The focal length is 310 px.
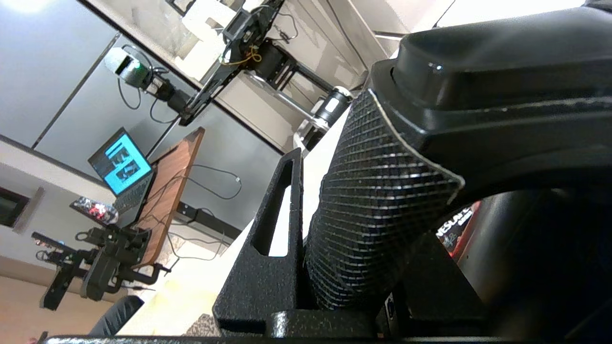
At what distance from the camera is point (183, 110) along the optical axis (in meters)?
1.20

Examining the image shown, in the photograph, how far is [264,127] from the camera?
5.828 feet

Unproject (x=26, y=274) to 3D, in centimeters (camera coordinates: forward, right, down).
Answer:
(218.2, -197.7, 69.8)

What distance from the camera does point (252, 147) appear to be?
175.0 cm

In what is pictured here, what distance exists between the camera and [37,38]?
1088mm

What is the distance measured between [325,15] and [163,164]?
3.252ft

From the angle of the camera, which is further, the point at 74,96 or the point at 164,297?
the point at 74,96

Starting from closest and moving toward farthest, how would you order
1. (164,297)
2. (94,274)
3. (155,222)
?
1. (164,297)
2. (94,274)
3. (155,222)

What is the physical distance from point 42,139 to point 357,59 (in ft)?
4.82

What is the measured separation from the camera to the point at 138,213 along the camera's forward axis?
3.640 ft

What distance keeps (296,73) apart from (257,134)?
21.15 inches

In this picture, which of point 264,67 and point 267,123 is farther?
point 267,123

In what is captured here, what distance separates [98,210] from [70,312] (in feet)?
6.07

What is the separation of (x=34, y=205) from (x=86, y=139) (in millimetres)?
2215

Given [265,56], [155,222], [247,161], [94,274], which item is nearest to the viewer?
[94,274]

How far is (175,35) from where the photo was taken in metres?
1.65

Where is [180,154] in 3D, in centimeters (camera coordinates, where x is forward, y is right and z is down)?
(116.5, -47.0, -7.9)

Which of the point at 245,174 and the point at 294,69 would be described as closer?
the point at 294,69

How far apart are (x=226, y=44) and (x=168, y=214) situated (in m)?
0.64

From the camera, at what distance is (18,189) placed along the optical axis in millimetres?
2860

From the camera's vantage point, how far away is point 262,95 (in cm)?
169.1

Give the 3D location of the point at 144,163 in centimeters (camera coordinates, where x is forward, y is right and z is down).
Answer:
(123.5, -64.2, -4.8)

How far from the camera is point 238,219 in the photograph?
1840 mm
